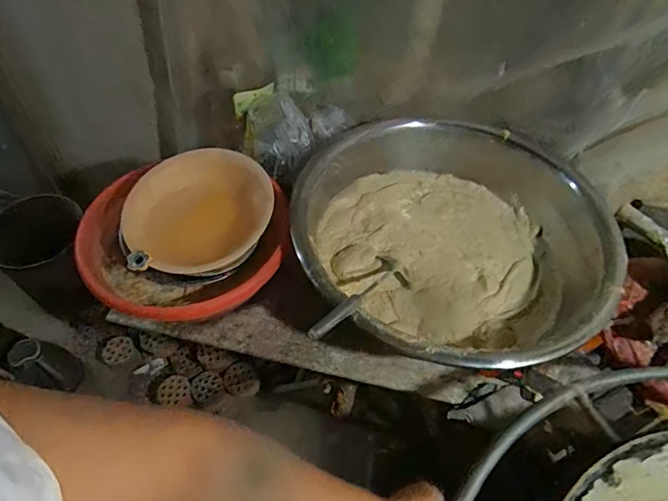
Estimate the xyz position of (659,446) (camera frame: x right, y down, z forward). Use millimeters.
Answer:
(405, 243, 542)

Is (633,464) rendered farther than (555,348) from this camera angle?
No

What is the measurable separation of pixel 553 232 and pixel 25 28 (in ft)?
4.351

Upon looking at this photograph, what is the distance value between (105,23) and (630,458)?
1.230 metres

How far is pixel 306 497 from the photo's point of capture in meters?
0.369

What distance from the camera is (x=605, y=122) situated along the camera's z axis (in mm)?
866

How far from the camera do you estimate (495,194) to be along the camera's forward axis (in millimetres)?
1022

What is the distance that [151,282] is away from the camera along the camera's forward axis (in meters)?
0.809

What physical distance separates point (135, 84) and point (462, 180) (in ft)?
2.932

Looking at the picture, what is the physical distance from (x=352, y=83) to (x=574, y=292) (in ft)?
2.183

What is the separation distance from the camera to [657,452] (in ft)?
1.757

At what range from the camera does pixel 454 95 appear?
98.5 centimetres

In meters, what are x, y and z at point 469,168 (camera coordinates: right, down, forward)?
(0.321, -0.194, 1.033)

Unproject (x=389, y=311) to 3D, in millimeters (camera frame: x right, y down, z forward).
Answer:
(101, 112, 798)

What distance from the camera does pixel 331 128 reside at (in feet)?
3.292

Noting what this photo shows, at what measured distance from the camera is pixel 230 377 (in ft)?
4.495

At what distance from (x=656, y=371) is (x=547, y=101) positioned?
1.822 ft

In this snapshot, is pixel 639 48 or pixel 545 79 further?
pixel 545 79

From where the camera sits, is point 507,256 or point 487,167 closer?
point 507,256

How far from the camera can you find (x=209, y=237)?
0.937 metres

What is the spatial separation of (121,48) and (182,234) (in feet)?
1.683

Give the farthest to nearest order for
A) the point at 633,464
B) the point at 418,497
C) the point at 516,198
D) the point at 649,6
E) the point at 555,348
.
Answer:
the point at 516,198, the point at 649,6, the point at 555,348, the point at 633,464, the point at 418,497

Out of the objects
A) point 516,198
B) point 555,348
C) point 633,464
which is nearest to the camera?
point 633,464
